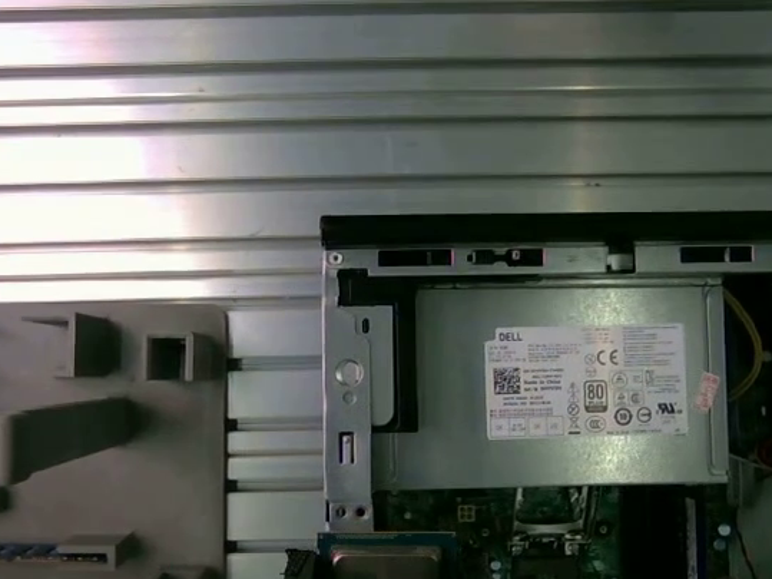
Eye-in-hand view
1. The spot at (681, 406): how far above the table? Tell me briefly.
Its height is 15.5 centimetres.
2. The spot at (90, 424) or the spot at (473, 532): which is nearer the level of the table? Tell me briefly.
It's the spot at (473, 532).
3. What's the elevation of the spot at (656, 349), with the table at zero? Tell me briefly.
It's 15.5 centimetres up.
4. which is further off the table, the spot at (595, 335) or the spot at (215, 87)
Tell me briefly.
It's the spot at (595, 335).
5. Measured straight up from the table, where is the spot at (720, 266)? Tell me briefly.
Its height is 16.5 centimetres.
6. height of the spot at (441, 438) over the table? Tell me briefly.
It's 15.5 centimetres up.
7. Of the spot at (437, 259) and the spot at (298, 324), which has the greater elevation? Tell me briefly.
The spot at (437, 259) is higher.
